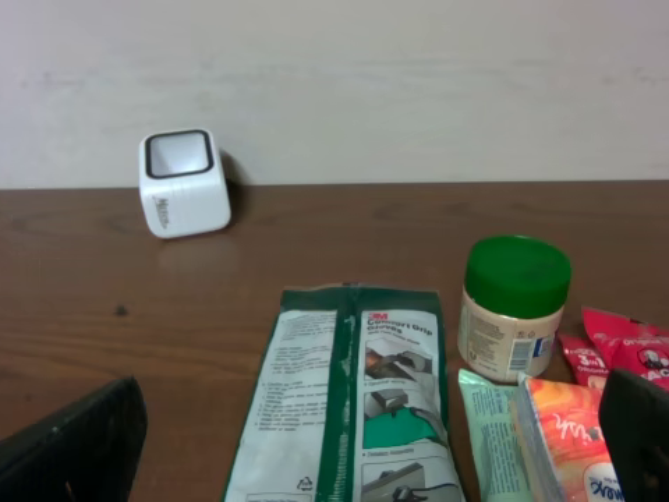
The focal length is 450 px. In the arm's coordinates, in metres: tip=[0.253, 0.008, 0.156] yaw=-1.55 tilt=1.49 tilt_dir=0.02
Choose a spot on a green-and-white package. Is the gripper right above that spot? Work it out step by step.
Green-and-white package: pixel (501, 469)
Going straight down, the gripper lands: below the image
Offset right in the image: about 0.065 m
Offset up in the image: about 0.084 m
Image right, in the arm's axes = (cos(yaw), sin(yaw)) = (cos(-1.55), sin(-1.55)) = (0.021, -1.000)
Image up, in the arm's axes = (-sin(yaw), cos(yaw)) = (1.000, 0.021)
Move = offset right * image right + offset up * image up = 0.065 * (0.021, -1.000) + 0.084 * (1.000, 0.021) = (0.085, -0.063) m
Target = tip + move = (0.253, 0.008) + (0.085, -0.063) = (0.338, -0.055) m
Distance to move = sqrt(0.085^2 + (-0.063)^2) = 0.106 m
Lined up (within 0.02 m)? 0.106 >= 0.02, so no
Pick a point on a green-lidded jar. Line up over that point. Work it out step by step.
Green-lidded jar: pixel (519, 267)
Going straight down, the gripper lands: below the image
Offset right in the image: about 0.095 m
Offset up in the image: about 0.181 m
Image right, in the arm's axes = (cos(yaw), sin(yaw)) = (cos(-1.55), sin(-1.55)) = (0.021, -1.000)
Image up, in the arm's axes = (-sin(yaw), cos(yaw)) = (1.000, 0.021)
Move = offset right * image right + offset up * image up = 0.095 * (0.021, -1.000) + 0.181 * (1.000, 0.021) = (0.183, -0.091) m
Target = tip + move = (0.253, 0.008) + (0.183, -0.091) = (0.436, -0.083) m
Distance to move = sqrt(0.183^2 + (-0.091)^2) = 0.204 m
Lined up already (within 0.02 m)? 0.204 >= 0.02, so no
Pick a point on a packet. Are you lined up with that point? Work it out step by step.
Packet: pixel (343, 439)
Going straight down, the gripper lands: below the image
Offset right in the image: about -0.019 m
Offset up in the image: about 0.108 m
Image right, in the arm's axes = (cos(yaw), sin(yaw)) = (cos(-1.55), sin(-1.55)) = (0.021, -1.000)
Image up, in the arm's axes = (-sin(yaw), cos(yaw)) = (1.000, 0.021)
Move = offset right * image right + offset up * image up = -0.019 * (0.021, -1.000) + 0.108 * (1.000, 0.021) = (0.108, 0.021) m
Target = tip + move = (0.253, 0.008) + (0.108, 0.021) = (0.361, 0.029) m
Distance to move = sqrt(0.108^2 + 0.021^2) = 0.110 m
Lined up (within 0.02 m)? 0.110 >= 0.02, so no
